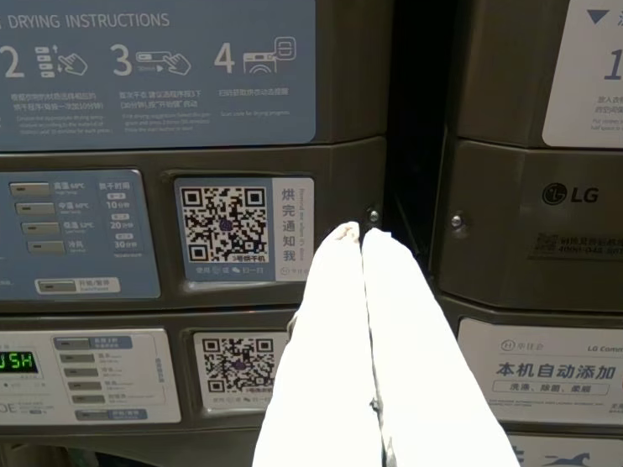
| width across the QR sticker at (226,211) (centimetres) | 6.2 |
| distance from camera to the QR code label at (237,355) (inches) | 18.8 |
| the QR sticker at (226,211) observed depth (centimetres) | 40.8 |
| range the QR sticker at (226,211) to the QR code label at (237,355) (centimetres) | 13.5 |
